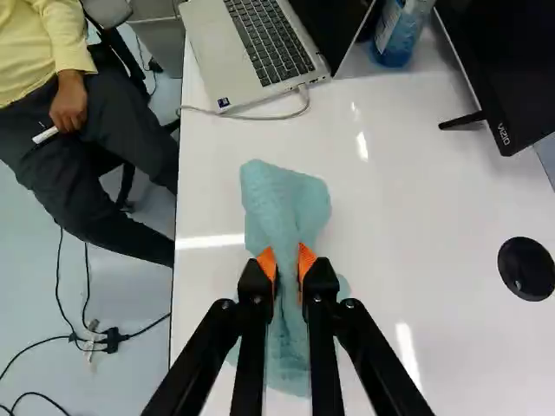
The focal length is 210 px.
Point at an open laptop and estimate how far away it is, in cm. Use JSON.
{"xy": [260, 52], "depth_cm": 38.9}
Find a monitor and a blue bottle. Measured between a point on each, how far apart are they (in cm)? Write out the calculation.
Monitor: at (504, 68), depth: about 27.2 cm
Blue bottle: at (397, 34), depth: about 33.7 cm
Difference in the image plane: about 15.2 cm
Depth difference = 33.7 - 27.2 = 6.5 cm
Total distance = sqrt(difference in the image plane^2 + depth difference^2) = sqrt(15.2^2 + 6.5^2) = 16.5 cm
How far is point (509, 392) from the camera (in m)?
0.24
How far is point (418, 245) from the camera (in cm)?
29.6
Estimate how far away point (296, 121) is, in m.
0.36
